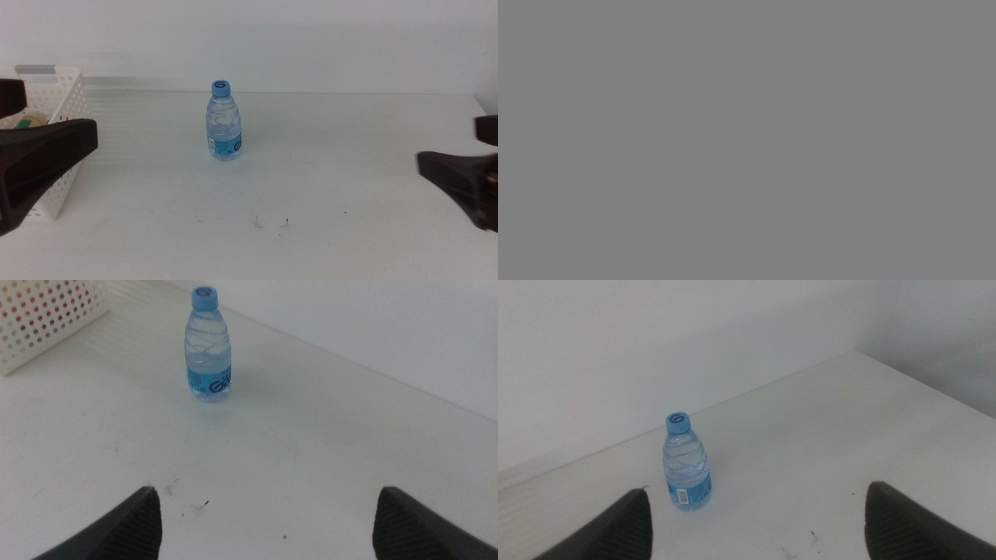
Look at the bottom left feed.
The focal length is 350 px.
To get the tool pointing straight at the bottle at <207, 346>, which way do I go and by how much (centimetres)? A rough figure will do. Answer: Move 6 centimeters left and 1 centimeter up to align with the bottle at <207, 346>.
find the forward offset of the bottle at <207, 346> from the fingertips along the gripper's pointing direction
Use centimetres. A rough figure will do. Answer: Roughly 37 centimeters.
